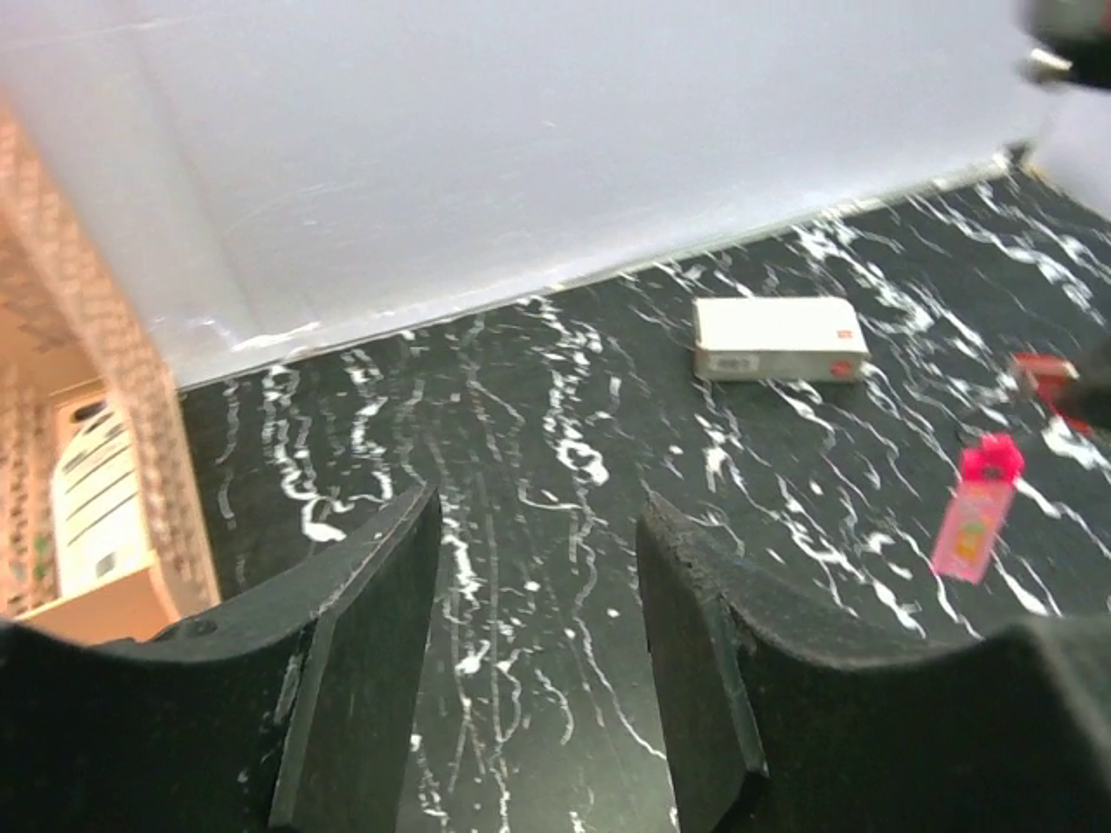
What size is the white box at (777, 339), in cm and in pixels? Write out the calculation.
Physical span ≈ 11.5 cm
Opposite edges: (695, 339), (863, 339)
Span in pixels = 863 - 695 = 168 px
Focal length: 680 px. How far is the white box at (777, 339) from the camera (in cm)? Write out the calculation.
Depth = focal length * physical span / span in pixels = 680 * 11.5 / 168 = 46.5 cm
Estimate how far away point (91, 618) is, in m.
0.32
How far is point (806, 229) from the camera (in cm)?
62.0
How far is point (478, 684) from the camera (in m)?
0.36
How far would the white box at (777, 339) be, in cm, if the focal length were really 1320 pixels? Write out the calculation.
Depth = focal length * physical span / span in pixels = 1320 * 11.5 / 168 = 90.4 cm
